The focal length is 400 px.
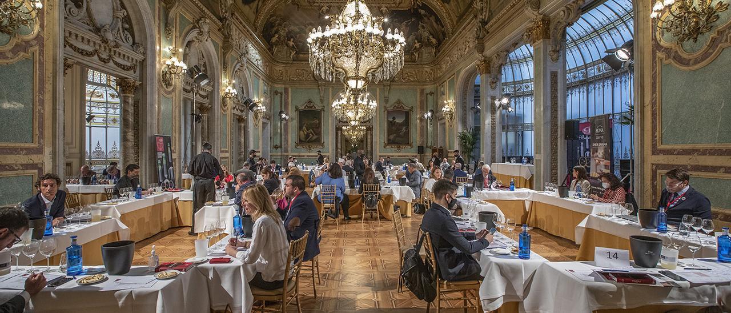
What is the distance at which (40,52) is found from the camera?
6293mm

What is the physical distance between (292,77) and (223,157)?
9874 millimetres

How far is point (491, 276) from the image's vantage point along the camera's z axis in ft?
10.5

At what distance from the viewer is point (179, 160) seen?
10945mm

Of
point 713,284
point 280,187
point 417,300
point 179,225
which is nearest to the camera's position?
point 713,284

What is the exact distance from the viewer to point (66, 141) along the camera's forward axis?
1416 cm

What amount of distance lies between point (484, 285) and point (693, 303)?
4.38 ft

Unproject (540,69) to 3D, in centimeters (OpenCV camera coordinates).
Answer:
(464, -229, 1056)

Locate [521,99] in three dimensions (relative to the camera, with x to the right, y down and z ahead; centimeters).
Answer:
(864, -317, 2205)

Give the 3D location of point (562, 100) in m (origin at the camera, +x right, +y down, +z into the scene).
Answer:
(5.11, -1.46, 10.35)

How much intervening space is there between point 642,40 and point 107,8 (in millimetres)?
10745

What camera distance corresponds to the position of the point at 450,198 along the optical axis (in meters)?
3.56

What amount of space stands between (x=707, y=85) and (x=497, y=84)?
9308 mm

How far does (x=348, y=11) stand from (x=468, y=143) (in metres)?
9.88

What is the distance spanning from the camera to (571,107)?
19484mm

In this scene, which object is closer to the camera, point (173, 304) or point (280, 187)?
point (173, 304)

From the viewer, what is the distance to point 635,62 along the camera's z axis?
7090mm

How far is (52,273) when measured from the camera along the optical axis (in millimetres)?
2799

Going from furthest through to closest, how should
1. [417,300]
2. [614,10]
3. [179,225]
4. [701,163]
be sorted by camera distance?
1. [614,10]
2. [179,225]
3. [701,163]
4. [417,300]

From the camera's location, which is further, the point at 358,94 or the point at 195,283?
the point at 358,94

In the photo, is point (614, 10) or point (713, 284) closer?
point (713, 284)

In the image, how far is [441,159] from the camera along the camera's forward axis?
20422 millimetres

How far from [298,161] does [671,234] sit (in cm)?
2119
